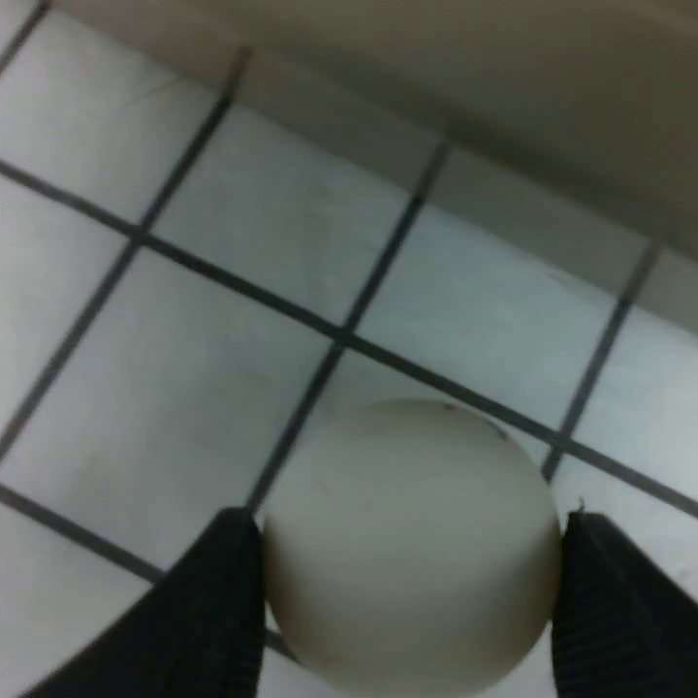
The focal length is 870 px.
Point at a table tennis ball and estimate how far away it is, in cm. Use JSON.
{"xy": [412, 531], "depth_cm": 10.3}
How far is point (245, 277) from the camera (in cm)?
14.6
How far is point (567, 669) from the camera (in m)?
0.11
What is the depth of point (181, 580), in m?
0.10
